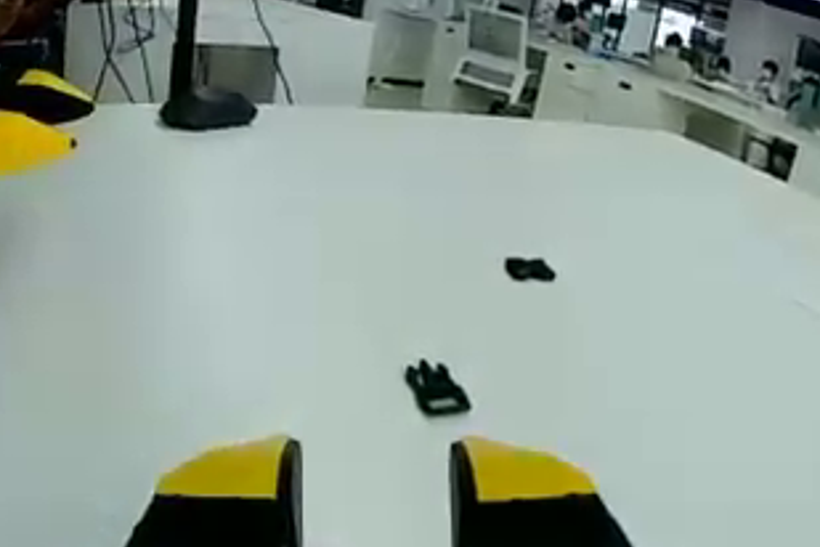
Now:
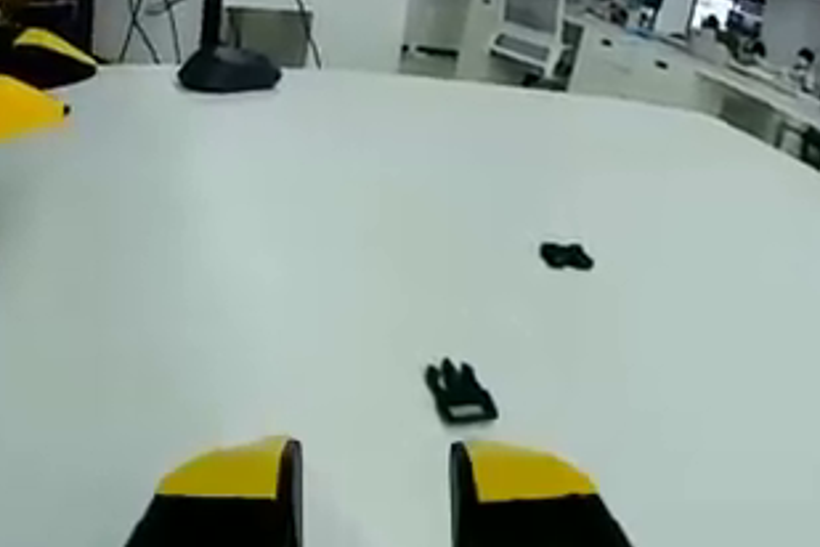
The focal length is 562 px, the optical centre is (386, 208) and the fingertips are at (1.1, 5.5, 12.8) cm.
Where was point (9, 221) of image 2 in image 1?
[15, 251]
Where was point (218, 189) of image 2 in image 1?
[209, 219]
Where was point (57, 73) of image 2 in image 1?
[60, 110]
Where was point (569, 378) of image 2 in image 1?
[538, 376]
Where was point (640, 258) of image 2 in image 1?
[608, 270]
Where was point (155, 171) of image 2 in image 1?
[146, 202]
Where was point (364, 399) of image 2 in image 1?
[352, 404]
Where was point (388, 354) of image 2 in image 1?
[371, 361]
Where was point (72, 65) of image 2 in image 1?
[73, 102]
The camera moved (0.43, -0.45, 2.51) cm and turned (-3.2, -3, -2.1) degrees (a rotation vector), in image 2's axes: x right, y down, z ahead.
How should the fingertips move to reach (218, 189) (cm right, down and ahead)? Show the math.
In image 1: (209, 219)
Lens distortion: too large to triangulate
Estimated depth ≈ 32.2 cm
Right of the camera ≈ -9.9 cm
Down from the camera ≈ -1.1 cm
Offset = (right, down, depth) − fingertips = (-9.9, -1.1, 32.2) − (1.1, 5.5, 12.8) = (-11.0, -6.6, 19.4) cm
Between the fingers? no
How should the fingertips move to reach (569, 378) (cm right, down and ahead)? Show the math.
In image 1: (538, 376)
Lens distortion: large, but it mostly cancels out here
With the camera's turn undone = (538, 376) rotated by (3.2, 3, 2.1) degrees = (562, 351)
Parallax in y = 351 − 378 = -27 px
Pixels from centre = 351 − 208 = 143 px
Depth = (focal length × move down − pixels from centre × move ahead) ÷ parallax = (562 × (-0.45) − 143 × 2.51) ÷ (-27) = (-252.9 − 358.93) ÷ (-27) = -611.83 ÷ (-27) = 22.7 cm
Right of the camera ≈ 7.9 cm
Down from the camera ≈ 7.4 cm
Offset = (right, down, depth) − fingertips = (7.9, 7.4, 22.7) − (1.1, 5.5, 12.8) = (6.8, 1.9, 9.9) cm
Between the fingers? no
